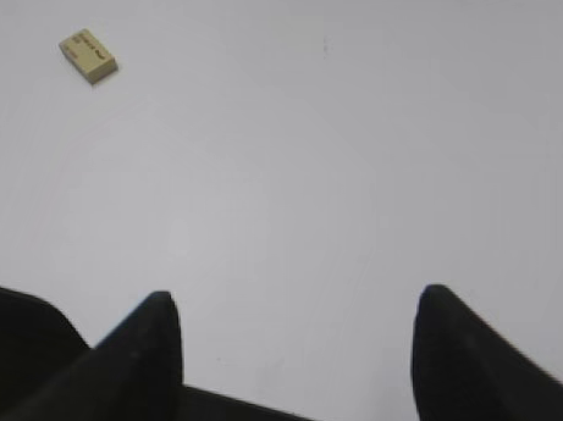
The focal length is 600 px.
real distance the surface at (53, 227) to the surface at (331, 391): 18.0 cm.
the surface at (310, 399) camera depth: 30.5 cm.
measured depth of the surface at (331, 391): 30.7 cm.
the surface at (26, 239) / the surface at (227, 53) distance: 17.0 cm.
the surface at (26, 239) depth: 34.3 cm.
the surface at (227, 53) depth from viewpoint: 39.7 cm.
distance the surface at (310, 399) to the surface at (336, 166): 13.6 cm.
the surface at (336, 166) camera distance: 36.1 cm.
